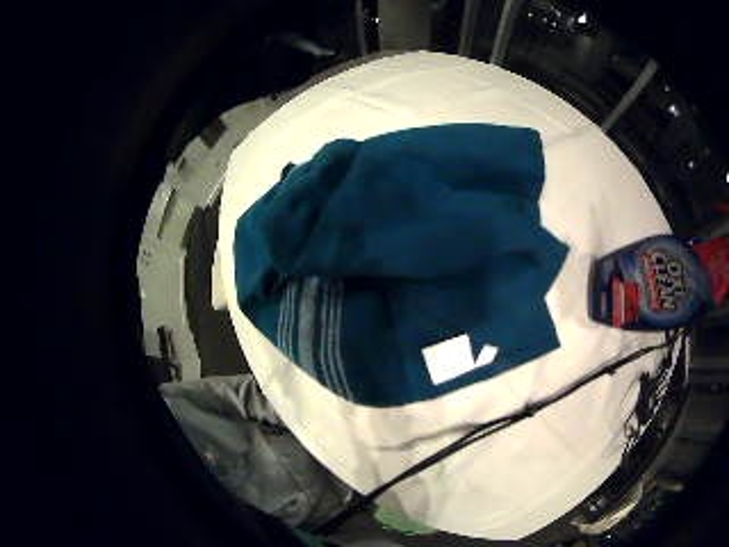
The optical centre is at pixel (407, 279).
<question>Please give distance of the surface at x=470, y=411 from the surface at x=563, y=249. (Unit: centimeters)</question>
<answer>20.5 cm.</answer>
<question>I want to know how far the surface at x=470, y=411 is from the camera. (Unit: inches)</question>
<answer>5.8 in.</answer>
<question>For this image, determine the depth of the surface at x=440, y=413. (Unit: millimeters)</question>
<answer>156 mm.</answer>
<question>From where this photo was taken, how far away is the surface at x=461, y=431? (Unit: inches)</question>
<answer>5.7 in.</answer>
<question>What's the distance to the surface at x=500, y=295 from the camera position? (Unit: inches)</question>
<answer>6.1 in.</answer>
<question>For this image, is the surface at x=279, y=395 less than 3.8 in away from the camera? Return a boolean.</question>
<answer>False</answer>
